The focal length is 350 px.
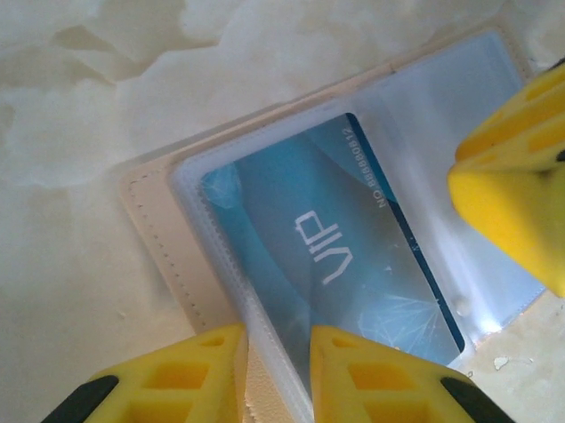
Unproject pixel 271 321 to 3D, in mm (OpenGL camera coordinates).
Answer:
(-3, -31, -100)

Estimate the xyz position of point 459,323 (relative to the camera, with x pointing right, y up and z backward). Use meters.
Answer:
(0.061, -0.038, -0.120)

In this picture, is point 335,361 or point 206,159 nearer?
point 335,361

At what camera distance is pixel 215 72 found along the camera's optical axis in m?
0.111

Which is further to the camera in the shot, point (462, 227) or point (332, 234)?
point (462, 227)

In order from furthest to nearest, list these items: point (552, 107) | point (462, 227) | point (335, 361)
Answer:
point (462, 227) > point (552, 107) > point (335, 361)

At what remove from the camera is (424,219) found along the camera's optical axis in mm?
122

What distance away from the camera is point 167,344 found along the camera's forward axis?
0.317ft

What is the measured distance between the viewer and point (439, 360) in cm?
11.2

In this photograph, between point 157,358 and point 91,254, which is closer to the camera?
point 157,358

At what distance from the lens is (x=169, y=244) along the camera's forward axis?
0.100 meters

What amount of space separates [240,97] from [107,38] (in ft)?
0.139

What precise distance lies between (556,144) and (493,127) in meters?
0.033

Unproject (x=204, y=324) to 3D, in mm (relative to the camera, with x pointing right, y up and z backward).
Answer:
(-23, -33, -100)

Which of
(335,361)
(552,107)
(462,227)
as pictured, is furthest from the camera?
(462,227)

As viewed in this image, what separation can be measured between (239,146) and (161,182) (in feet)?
0.083

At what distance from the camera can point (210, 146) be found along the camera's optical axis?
10.7 cm

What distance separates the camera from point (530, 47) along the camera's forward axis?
0.154 m

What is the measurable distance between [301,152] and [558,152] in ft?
0.203

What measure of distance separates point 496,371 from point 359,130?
0.101 m

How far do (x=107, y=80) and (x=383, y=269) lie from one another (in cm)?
10.1

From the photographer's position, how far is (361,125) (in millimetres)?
121

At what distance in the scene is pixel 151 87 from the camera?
104 millimetres
